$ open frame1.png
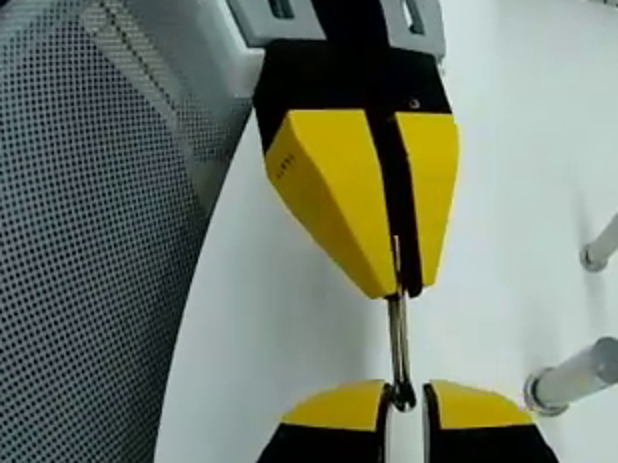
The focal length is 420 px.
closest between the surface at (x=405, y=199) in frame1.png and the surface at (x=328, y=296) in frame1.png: the surface at (x=405, y=199) in frame1.png
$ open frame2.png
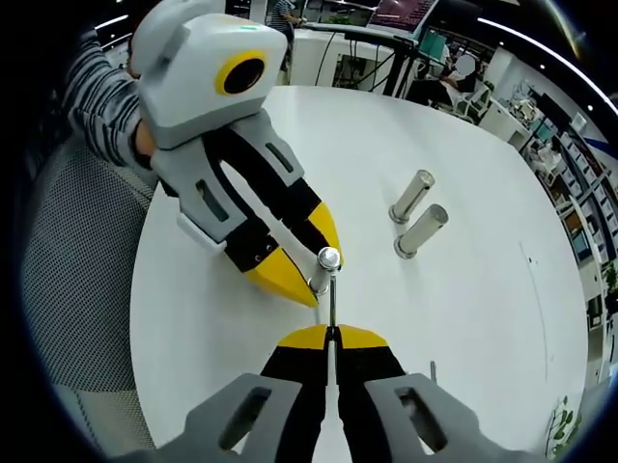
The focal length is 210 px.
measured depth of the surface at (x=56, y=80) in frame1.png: 19.4 centimetres
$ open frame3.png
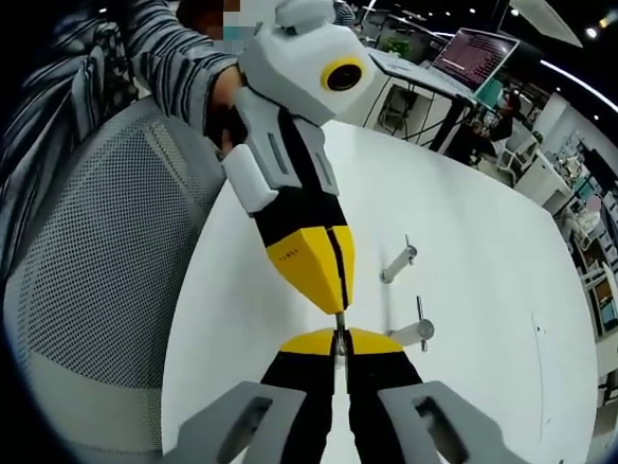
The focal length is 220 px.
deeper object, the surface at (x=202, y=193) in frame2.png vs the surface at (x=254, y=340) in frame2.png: the surface at (x=254, y=340) in frame2.png
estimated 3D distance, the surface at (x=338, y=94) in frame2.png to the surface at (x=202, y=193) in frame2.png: 41.9 centimetres
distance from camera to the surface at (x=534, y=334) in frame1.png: 19.6 centimetres
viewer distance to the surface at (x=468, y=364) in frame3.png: 19.5 centimetres
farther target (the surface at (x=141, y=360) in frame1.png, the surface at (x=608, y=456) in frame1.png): the surface at (x=141, y=360) in frame1.png
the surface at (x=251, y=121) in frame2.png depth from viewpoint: 11.7 centimetres
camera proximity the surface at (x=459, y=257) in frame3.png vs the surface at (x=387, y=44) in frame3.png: the surface at (x=459, y=257) in frame3.png
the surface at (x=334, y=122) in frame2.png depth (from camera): 30.4 centimetres
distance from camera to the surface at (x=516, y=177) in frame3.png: 219.0 centimetres
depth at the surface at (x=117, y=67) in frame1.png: 22.9 centimetres
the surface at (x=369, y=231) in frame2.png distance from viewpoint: 20.5 centimetres
